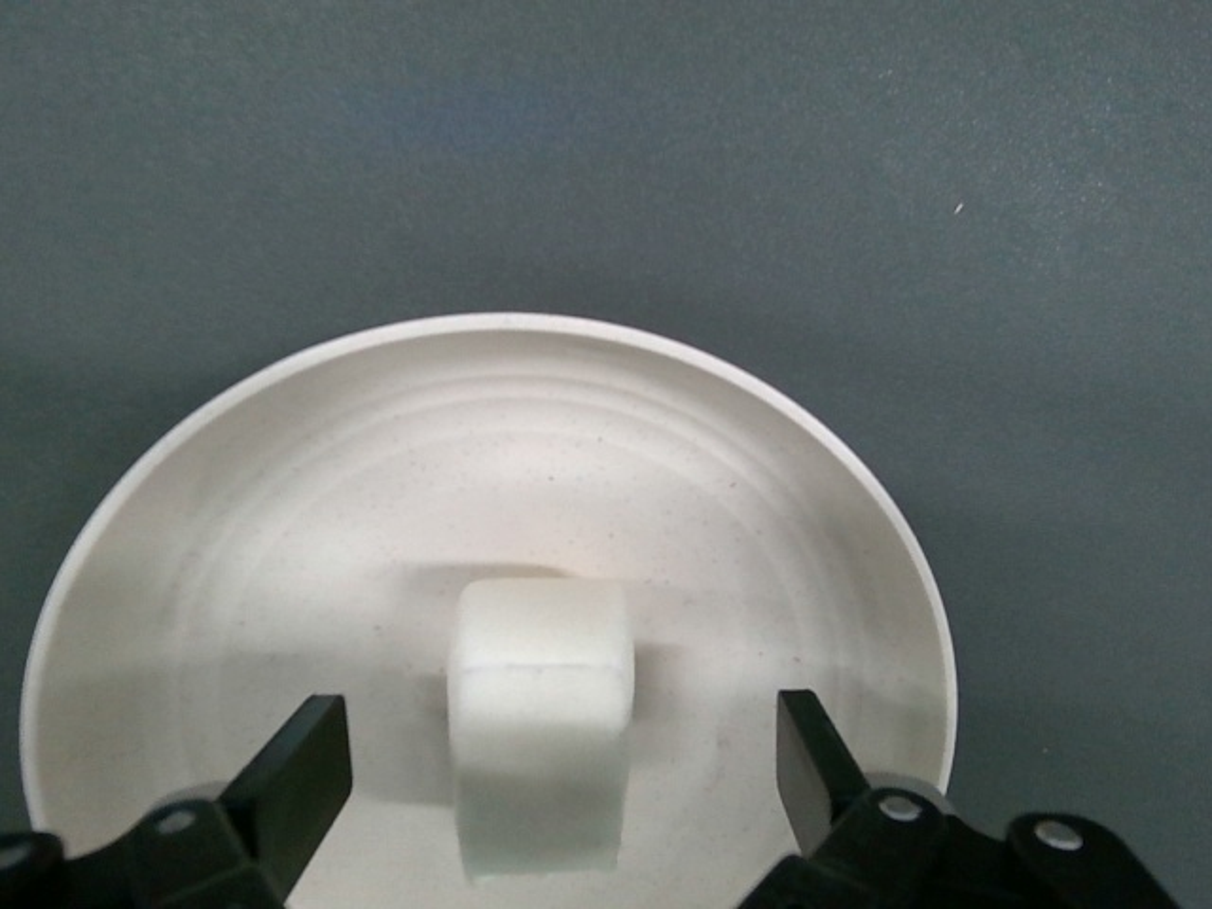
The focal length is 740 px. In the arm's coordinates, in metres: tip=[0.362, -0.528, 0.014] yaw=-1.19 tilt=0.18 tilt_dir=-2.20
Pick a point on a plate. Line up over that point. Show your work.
Plate: pixel (758, 493)
Going straight down, the gripper lands at: (565, 740)
Error right in the picture ≈ 0.047 m
Error up in the picture ≈ 0.052 m
Picture right, in the arm's axes = (cos(yaw), sin(yaw)) = (cos(-1.19), sin(-1.19)) = (0.372, -0.928)
Picture up, in the arm's axes = (-sin(yaw), cos(yaw)) = (0.928, 0.372)
Move = error right × picture right + error up × picture up = 0.047 × (0.372, -0.928) + 0.052 × (0.928, 0.372) = (0.066, -0.024) m
New position = tip + move = (0.362, -0.528) + (0.066, -0.024) = (0.428, -0.552) m
Distance to move = √(0.066² + (-0.024)²) = 0.070 m
Lined up before the move (within 0.02 m)? 0.070 ≥ 0.02, so no
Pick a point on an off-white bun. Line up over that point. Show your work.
Off-white bun: pixel (540, 663)
Going straight down, the gripper lands at: (565, 740)
Error right in the picture ≈ -0.005 m
Error up in the picture ≈ 0.028 m
Picture right, in the arm's axes = (cos(yaw), sin(yaw)) = (cos(-1.19), sin(-1.19)) = (0.372, -0.928)
Picture up, in the arm's axes = (-sin(yaw), cos(yaw)) = (0.928, 0.372)
Move = error right × picture right + error up × picture up = -0.005 × (0.372, -0.928) + 0.028 × (0.928, 0.372) = (0.024, 0.015) m
New position = tip + move = (0.362, -0.528) + (0.024, 0.015) = (0.386, -0.513) m
Distance to move = √(0.024² + 0.015²) = 0.028 m
Lined up before the move (within 0.02 m)? 0.028 ≥ 0.02, so no
